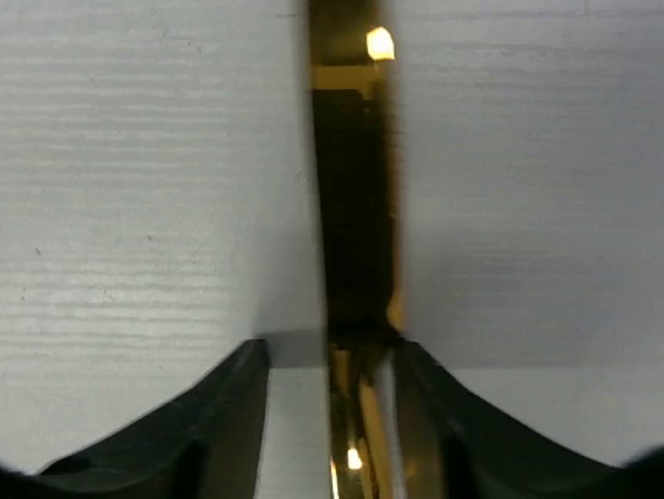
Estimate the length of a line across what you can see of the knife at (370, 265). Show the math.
True span ≈ 1.7 cm
Endpoints: (324, 267), (398, 264)
Span in the image = √((398 − 324)² + (267 − 264)²) = 74 px
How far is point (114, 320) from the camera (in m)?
0.147
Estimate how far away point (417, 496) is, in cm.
10.5
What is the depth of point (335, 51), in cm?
11.9
